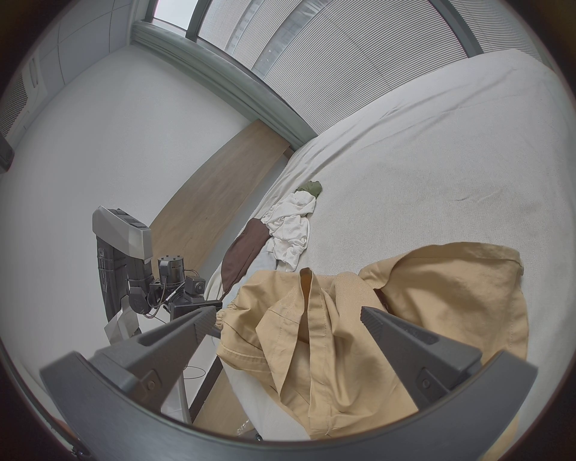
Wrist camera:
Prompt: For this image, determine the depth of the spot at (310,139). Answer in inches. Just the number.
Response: 47.7

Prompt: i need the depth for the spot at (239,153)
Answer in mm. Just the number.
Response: 1081

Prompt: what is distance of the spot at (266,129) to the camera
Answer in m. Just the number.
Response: 1.230

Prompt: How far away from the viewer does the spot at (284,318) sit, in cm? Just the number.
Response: 16.7

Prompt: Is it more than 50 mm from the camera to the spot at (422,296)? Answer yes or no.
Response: Yes

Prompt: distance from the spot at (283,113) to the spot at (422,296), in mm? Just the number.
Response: 1398

